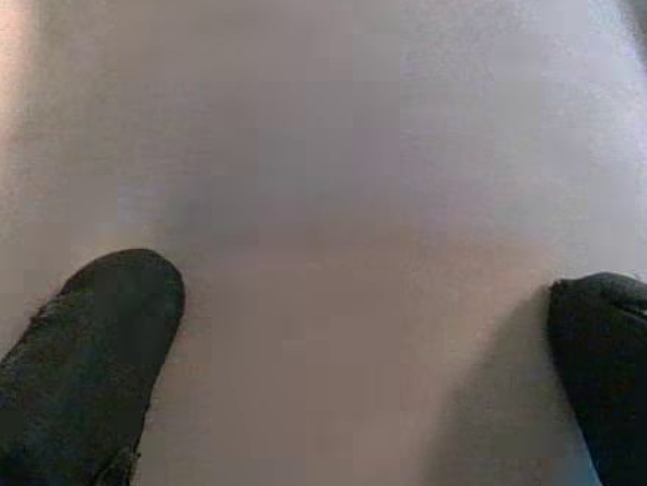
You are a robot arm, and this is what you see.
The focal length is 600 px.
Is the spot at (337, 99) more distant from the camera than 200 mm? no
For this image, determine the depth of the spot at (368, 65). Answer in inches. 4.9 in
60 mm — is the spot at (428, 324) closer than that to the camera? no
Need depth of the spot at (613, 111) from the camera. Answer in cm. 13.5 cm
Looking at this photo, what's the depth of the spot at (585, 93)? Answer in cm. 13.5 cm
